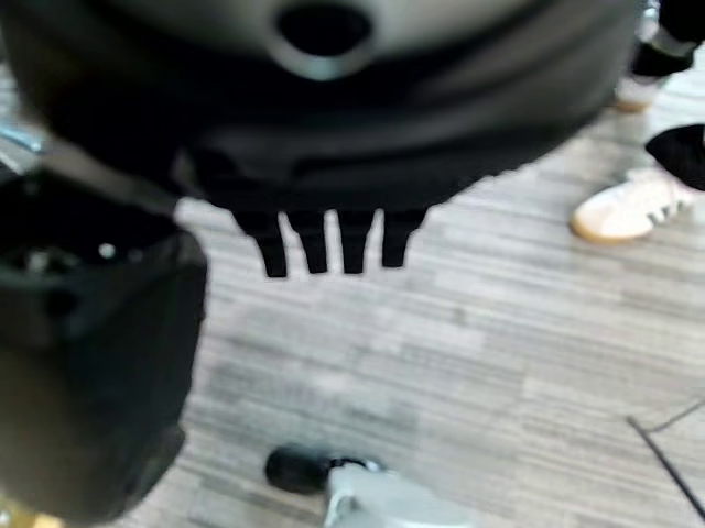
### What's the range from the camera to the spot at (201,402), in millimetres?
Approx. 547 millimetres.

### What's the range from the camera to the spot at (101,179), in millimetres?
Approx. 67 millimetres.

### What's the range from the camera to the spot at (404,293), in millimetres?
Approx. 596 millimetres.

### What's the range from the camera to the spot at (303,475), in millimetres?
Approx. 478 millimetres.

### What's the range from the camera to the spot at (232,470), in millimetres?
Approx. 504 millimetres.

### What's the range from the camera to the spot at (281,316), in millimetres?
Approx. 597 millimetres.

